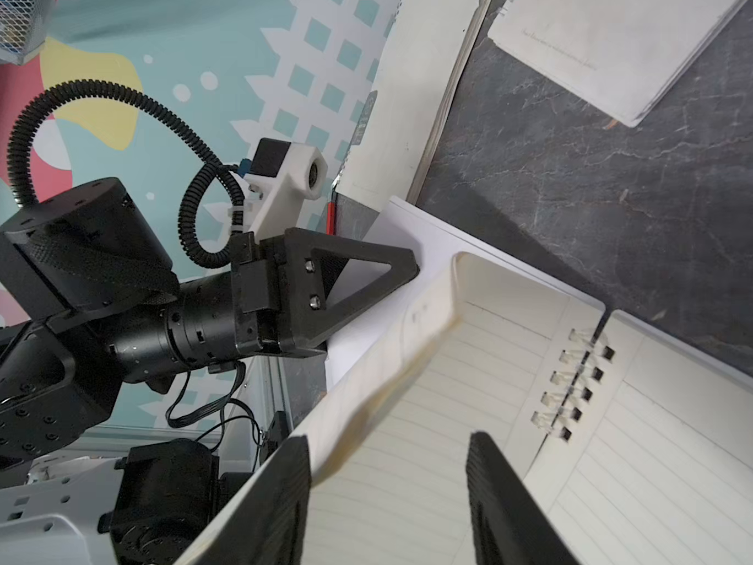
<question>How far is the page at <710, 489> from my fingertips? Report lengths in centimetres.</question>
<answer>roughly 11.2cm</answer>
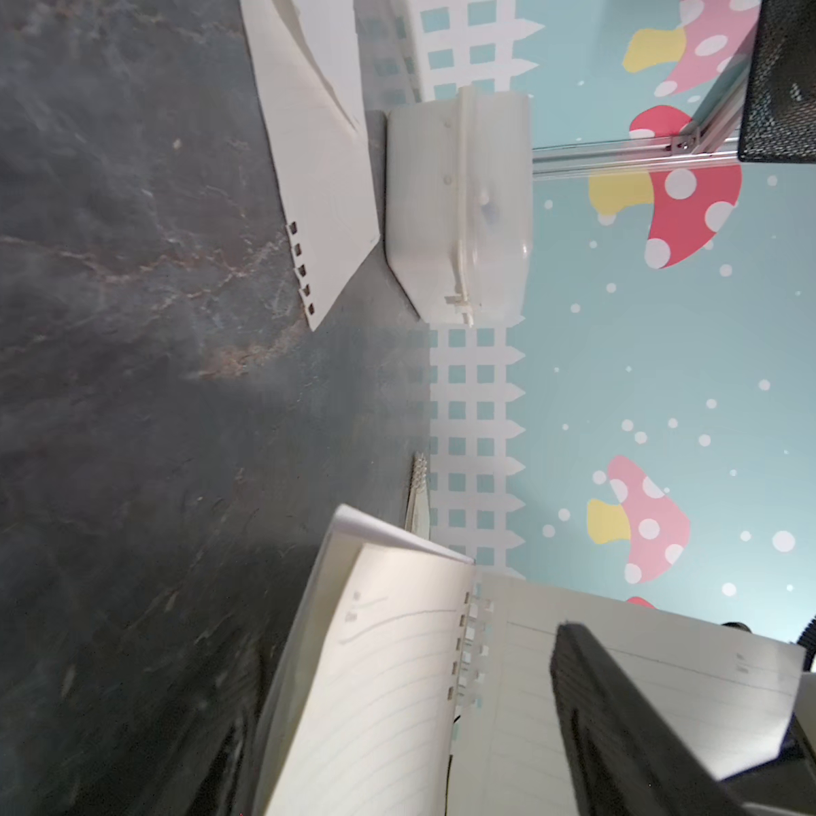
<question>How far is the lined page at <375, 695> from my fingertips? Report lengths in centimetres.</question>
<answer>roughly 4.2cm</answer>
